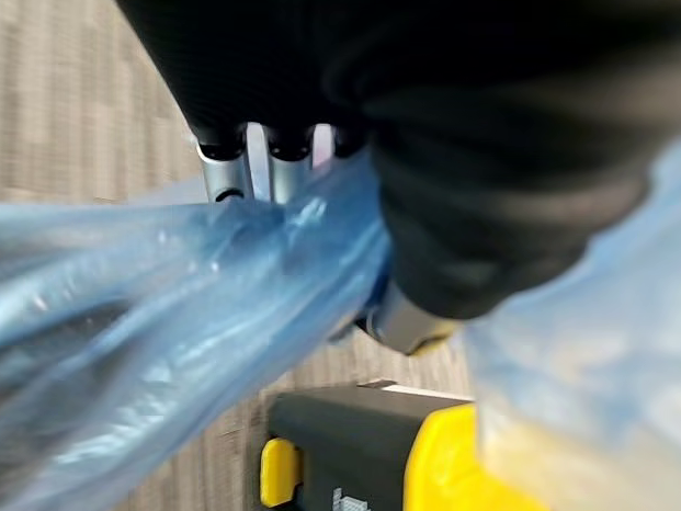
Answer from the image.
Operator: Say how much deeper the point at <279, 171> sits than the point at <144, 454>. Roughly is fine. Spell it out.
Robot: one inch
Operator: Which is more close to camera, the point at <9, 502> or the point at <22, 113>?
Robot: the point at <9, 502>
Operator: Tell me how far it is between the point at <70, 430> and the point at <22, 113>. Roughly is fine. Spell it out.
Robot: twenty-six inches
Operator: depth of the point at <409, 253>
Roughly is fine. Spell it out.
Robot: three inches
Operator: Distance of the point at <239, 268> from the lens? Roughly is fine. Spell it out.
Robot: four inches
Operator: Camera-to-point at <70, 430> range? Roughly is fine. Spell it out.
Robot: four inches
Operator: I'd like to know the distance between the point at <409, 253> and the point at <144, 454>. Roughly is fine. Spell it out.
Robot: four inches
